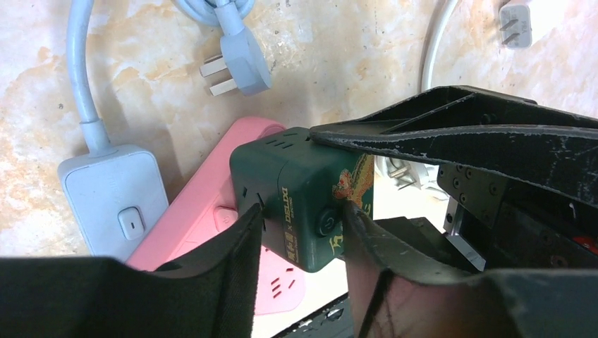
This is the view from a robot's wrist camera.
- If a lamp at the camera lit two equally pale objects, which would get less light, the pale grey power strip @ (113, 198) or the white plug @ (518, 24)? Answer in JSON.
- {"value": "the white plug"}
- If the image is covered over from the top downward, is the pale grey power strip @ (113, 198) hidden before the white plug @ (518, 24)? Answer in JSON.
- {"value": "no"}
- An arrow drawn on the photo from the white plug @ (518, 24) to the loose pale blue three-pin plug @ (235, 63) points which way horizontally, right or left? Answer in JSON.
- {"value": "left"}
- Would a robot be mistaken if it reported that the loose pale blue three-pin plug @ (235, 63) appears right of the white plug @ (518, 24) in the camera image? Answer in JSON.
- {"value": "yes"}
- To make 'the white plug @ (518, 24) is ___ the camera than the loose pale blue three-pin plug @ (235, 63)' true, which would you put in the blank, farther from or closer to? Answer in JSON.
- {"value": "farther from"}
